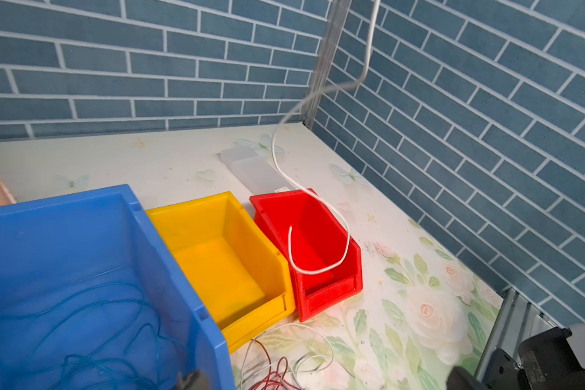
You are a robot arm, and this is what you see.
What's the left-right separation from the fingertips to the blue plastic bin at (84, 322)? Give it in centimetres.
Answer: left by 25.5
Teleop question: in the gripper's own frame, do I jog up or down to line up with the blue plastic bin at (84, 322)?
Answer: down
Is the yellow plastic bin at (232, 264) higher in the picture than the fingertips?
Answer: yes
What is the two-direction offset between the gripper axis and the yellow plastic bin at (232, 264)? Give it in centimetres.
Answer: left by 13.7; down by 14.3
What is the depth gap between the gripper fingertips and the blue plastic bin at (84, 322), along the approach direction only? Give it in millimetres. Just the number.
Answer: 145
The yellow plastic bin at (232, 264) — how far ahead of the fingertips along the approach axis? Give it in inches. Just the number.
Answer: 10.3
